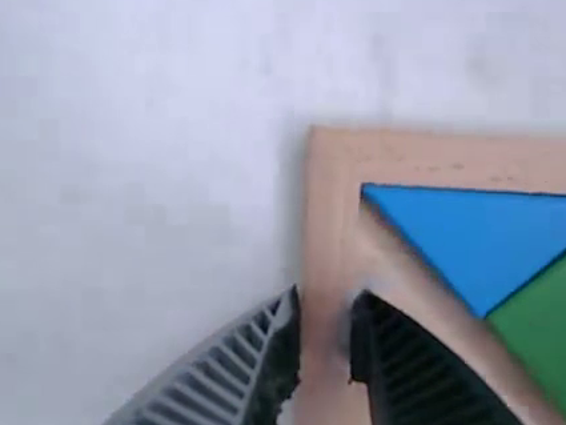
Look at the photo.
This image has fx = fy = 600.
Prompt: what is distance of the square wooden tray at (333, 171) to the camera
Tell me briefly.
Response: I'd estimate 11.0 centimetres.

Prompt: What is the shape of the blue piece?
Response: The blue piece appears to be triangular.

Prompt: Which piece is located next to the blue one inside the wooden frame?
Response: A green piece is next to the blue one.

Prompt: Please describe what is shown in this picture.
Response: A black, ribbed two-fingered gripper is positioned at the edge of a wooden tray holding blue and green pieces, which rests on a pale surface.

